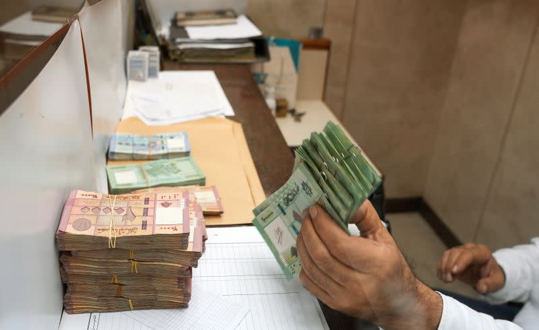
Q1. Which is nearer to us in this shot, the spot at pixel (x=506, y=6) or the shirt cuff at (x=509, y=278)?
A1. the shirt cuff at (x=509, y=278)

Q2. Is the spot at pixel (x=2, y=163) less than 350mm away from where the picture was taken? Return a boolean.
A2. false

Q3. Report the point-to-point distance between the spot at pixel (x=2, y=163) and the shirt cuff at (x=509, y=278).
A3. 818mm

Q4. Estimate the camera's range to the spot at pixel (x=280, y=283).
A4. 878mm

